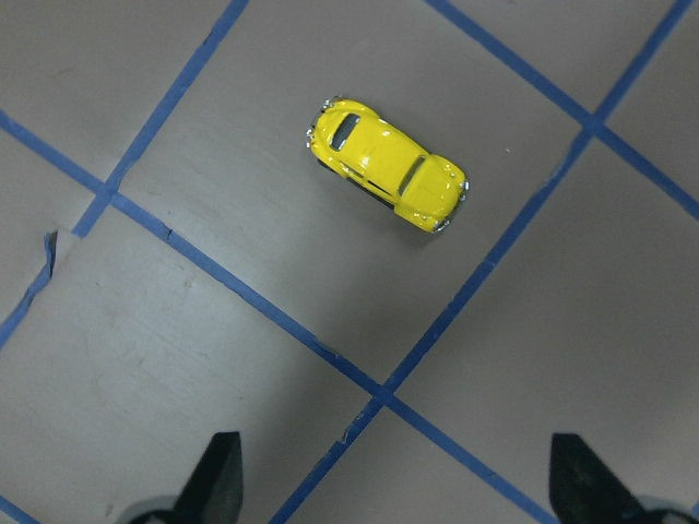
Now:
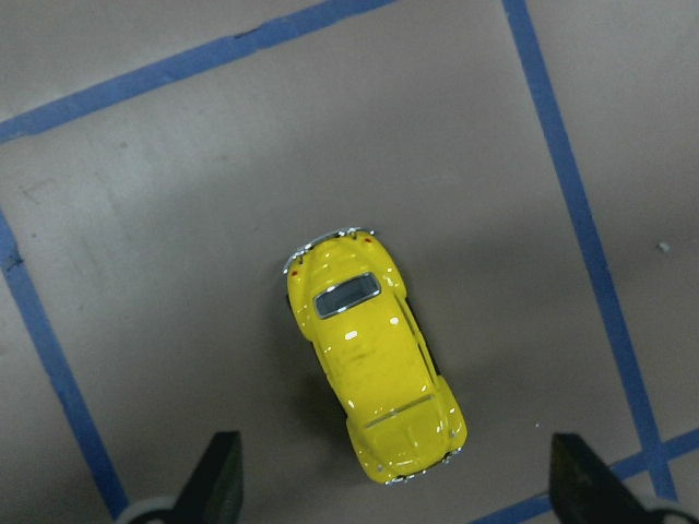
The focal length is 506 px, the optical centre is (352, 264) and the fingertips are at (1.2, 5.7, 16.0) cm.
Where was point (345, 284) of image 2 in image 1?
[339, 127]
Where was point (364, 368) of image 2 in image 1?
[374, 159]
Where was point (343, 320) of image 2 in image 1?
[349, 143]
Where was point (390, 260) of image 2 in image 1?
[360, 104]
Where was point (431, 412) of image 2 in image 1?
[434, 168]
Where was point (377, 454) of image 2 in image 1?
[418, 209]
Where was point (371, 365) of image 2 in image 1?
[378, 156]
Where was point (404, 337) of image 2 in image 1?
[390, 133]
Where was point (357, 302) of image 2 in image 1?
[351, 130]
